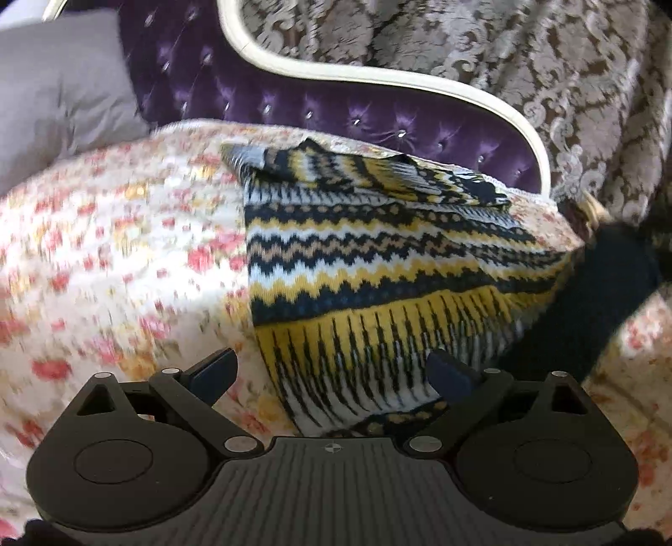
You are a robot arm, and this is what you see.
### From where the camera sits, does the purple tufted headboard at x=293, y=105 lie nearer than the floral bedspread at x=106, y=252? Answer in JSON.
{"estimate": false}

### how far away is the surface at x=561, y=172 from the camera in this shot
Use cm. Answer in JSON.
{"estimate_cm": 59.7}

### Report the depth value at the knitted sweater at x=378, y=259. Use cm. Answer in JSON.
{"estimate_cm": 25.3}

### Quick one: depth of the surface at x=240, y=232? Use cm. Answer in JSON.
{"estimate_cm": 25.9}

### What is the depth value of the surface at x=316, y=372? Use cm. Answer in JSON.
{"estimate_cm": 19.1}

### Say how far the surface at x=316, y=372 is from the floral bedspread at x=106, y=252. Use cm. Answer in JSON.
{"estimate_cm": 20.4}

